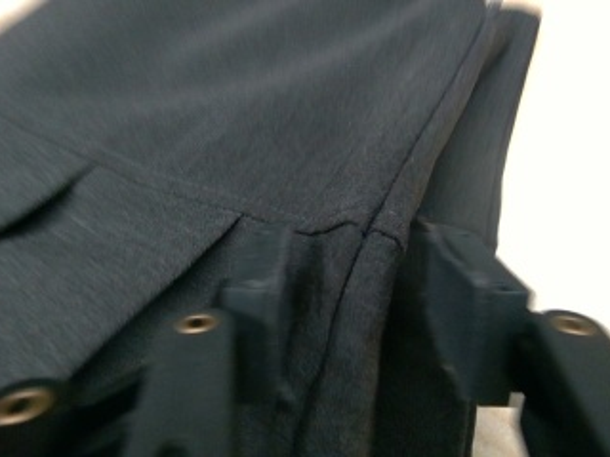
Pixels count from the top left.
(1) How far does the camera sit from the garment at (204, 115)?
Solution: I'd estimate 18 centimeters.
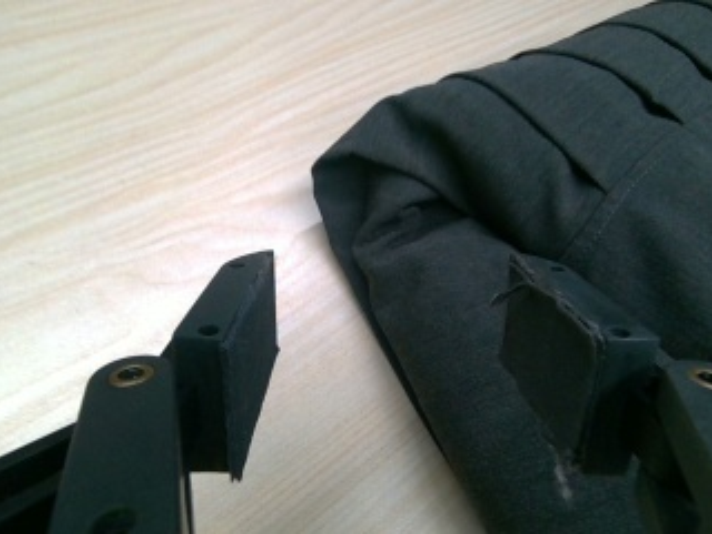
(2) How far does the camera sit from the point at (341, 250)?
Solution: I'd estimate 19 centimeters.
